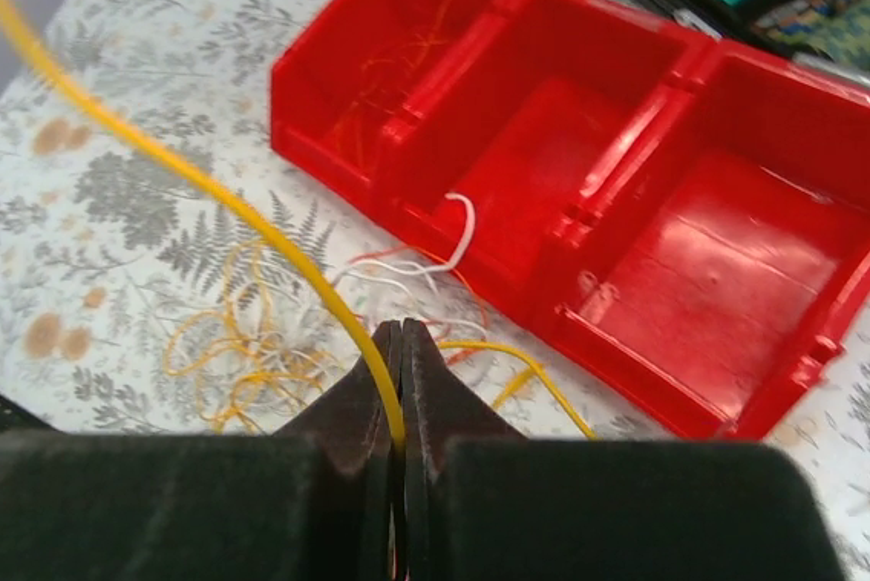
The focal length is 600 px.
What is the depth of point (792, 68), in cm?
29.1
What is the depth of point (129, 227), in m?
0.51
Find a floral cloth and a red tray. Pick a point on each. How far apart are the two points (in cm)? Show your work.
Floral cloth: pixel (68, 253), depth ≈ 52.6 cm
Red tray: pixel (685, 195), depth ≈ 36.2 cm
Gap across the image ≈ 46.8 cm
Depth gap = 52.6 - 36.2 = 16.4 cm
Total distance = √(gap across the image² + depth gap²) = √(46.8² + 16.4²) = 49.6 cm
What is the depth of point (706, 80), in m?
0.31
